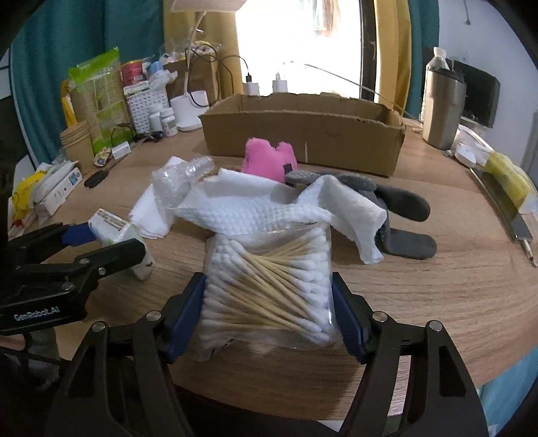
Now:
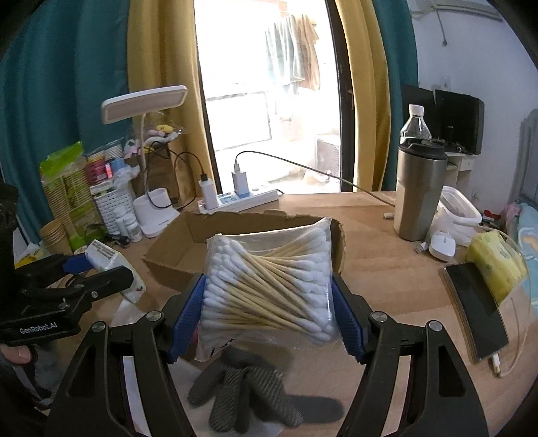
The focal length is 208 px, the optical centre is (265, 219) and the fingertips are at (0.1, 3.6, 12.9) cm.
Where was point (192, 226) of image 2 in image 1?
[242, 109]
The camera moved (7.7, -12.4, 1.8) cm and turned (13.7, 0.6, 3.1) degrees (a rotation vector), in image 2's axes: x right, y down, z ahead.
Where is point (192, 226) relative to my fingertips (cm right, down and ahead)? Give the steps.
Same point in image 1: (242, 109)
Lens distortion: too large to triangulate
Estimated depth ≈ 35.3 cm
Right of the camera ≈ -13.1 cm
Down from the camera ≈ 1.1 cm
Offset = (right, down, depth) - fingertips = (-13.1, 1.1, 35.3) - (0.1, 3.6, 12.9) = (-13.2, -2.5, 22.4) cm
Between the fingers? no
